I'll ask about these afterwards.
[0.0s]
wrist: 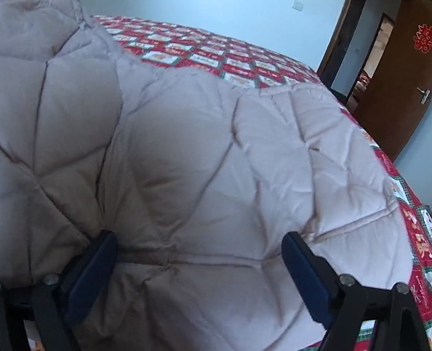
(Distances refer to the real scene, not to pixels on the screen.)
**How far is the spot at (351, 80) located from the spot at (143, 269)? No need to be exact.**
About 4551 millimeters, straight-line.

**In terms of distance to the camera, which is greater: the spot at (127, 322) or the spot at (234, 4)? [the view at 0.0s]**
Looks like the spot at (234, 4).

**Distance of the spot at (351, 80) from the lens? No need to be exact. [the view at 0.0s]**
Roughly 3360 millimeters.

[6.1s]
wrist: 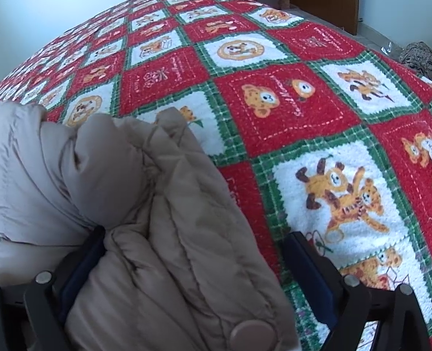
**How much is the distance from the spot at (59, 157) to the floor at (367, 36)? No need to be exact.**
approx 2114 millimeters

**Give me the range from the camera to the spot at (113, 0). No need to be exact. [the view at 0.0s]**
Maybe 1566 millimeters.

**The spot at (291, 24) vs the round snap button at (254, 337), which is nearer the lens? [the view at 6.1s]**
The round snap button at (254, 337) is closest.

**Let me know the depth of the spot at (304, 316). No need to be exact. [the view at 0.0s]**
The depth is 101 millimeters.

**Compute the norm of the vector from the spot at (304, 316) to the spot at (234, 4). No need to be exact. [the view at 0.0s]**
2265 millimeters or so.

